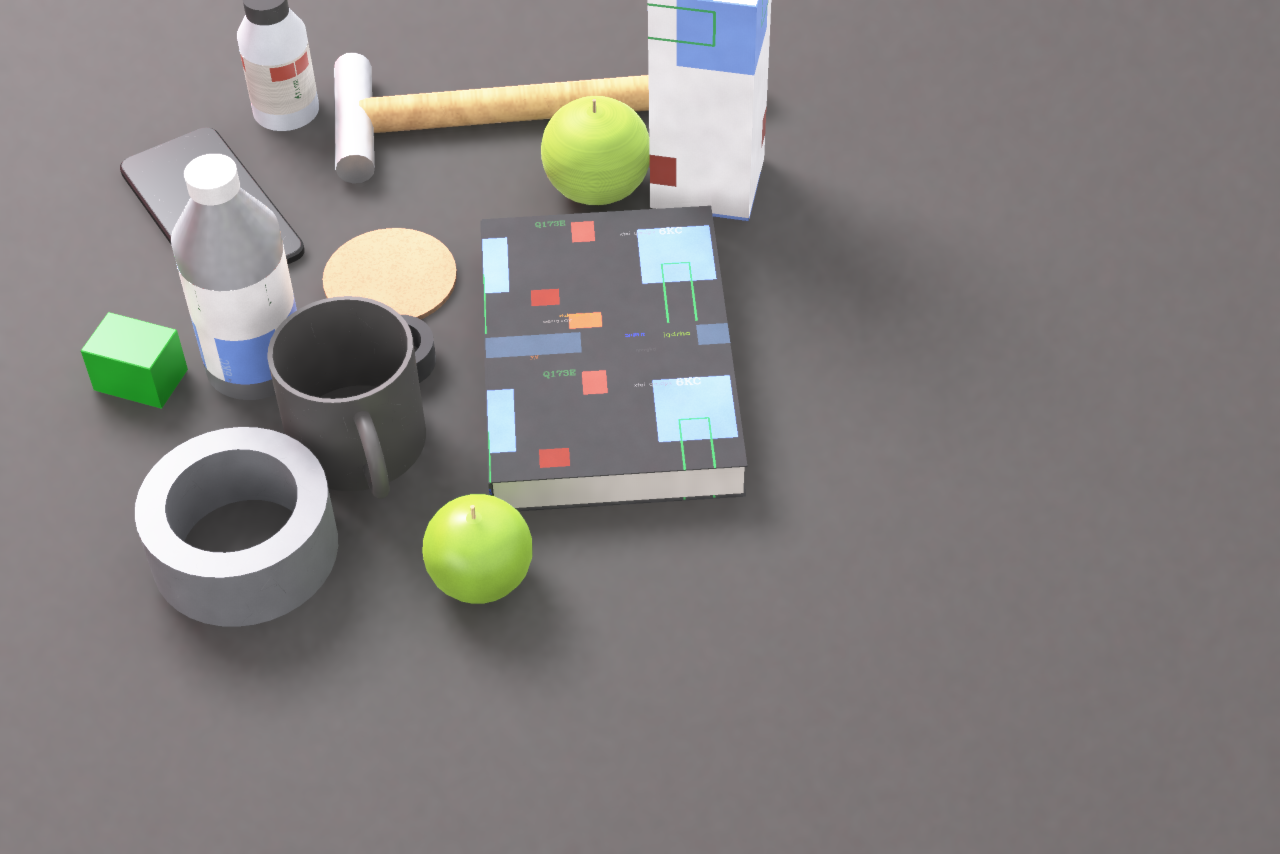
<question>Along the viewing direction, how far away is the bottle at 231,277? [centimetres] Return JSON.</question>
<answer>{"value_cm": 117}</answer>
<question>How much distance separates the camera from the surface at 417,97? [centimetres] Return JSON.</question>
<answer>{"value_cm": 140}</answer>
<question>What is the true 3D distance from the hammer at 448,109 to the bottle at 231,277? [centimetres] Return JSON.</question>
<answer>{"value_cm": 29}</answer>
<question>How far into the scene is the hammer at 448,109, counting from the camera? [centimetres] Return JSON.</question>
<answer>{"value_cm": 140}</answer>
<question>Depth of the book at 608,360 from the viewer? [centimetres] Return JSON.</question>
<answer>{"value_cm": 123}</answer>
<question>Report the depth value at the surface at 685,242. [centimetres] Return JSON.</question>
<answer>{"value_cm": 130}</answer>
